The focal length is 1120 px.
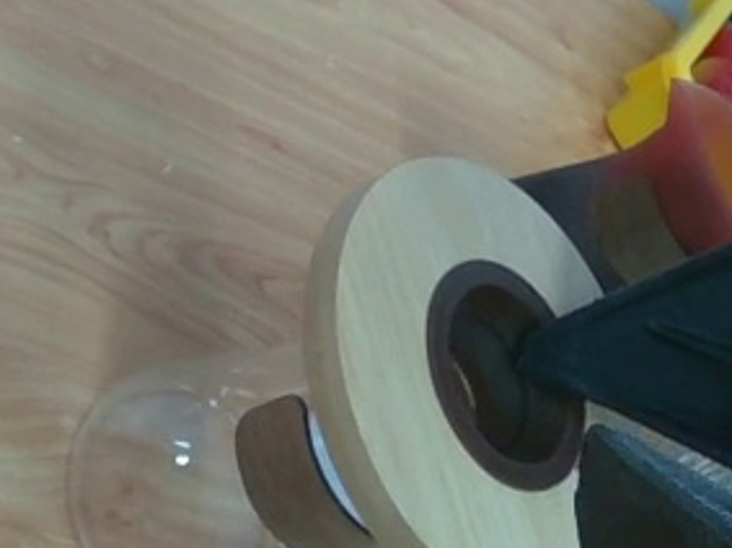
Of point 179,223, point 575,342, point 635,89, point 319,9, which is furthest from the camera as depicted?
point 635,89

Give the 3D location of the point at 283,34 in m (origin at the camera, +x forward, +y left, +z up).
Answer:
(0.507, 0.039, 0.107)

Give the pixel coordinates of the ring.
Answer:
[415,396]

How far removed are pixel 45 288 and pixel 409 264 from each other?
152mm

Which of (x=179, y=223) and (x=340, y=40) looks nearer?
(x=179, y=223)

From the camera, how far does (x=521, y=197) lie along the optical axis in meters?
0.32

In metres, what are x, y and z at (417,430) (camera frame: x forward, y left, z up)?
(0.257, -0.011, -0.036)

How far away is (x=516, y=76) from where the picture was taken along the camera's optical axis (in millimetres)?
643

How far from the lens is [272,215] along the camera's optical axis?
1.516 feet

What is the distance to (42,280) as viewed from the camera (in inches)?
14.58

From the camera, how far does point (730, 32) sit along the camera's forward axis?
0.71 meters

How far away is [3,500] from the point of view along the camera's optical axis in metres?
0.33

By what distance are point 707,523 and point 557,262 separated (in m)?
0.21

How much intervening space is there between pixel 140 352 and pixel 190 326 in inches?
1.03

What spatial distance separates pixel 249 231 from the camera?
17.67 inches

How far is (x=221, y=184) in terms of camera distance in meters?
0.45

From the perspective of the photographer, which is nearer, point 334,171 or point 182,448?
point 182,448

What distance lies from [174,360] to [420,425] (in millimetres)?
163
